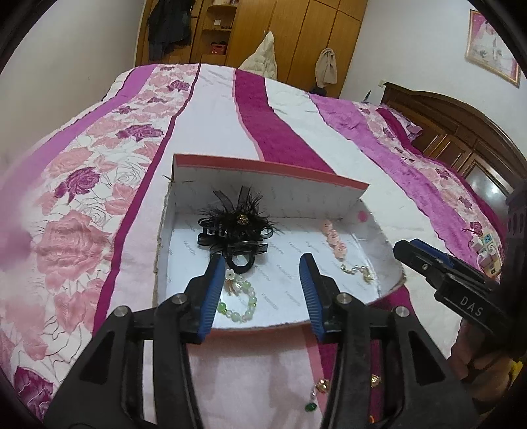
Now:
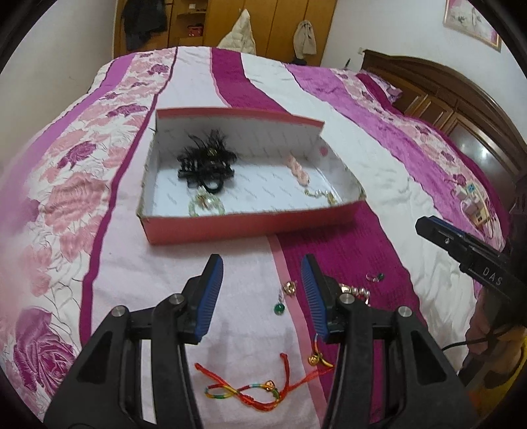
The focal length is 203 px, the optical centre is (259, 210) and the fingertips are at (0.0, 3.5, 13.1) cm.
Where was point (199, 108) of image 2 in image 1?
[229, 158]
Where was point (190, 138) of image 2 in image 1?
[214, 194]
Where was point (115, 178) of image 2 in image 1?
[119, 231]
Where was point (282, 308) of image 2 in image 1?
[314, 406]
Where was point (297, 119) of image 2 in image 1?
[341, 180]
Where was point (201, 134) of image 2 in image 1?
[228, 190]
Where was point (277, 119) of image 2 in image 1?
[318, 179]
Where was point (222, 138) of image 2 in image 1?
[254, 200]
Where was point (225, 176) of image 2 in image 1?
[258, 252]
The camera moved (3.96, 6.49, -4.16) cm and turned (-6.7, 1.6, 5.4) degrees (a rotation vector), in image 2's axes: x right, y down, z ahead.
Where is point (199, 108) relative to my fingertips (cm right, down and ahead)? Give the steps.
Match in image 1: (229, 158)
Lens distortion: too large to triangulate
Depth ≈ 24.7 cm
Right of the camera ≈ -8.4 cm
Down from the camera ≈ -14.0 cm
Offset = (right, down, depth) - fingertips = (-8.4, -14.0, 24.7) - (0.0, 3.5, 13.1) = (-8.4, -17.5, 11.6) cm
Would the fingertips close on that exact spot? no
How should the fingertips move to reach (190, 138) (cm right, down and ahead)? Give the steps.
Match in image 1: (214, 194)
Lens distortion: too large to triangulate
Depth ≈ 27.9 cm
Right of the camera ≈ -10.5 cm
Down from the camera ≈ -10.8 cm
Offset = (right, down, depth) - fingertips = (-10.5, -10.8, 27.9) - (0.0, 3.5, 13.1) = (-10.5, -14.3, 14.8) cm
Would the fingertips close on that exact spot? no
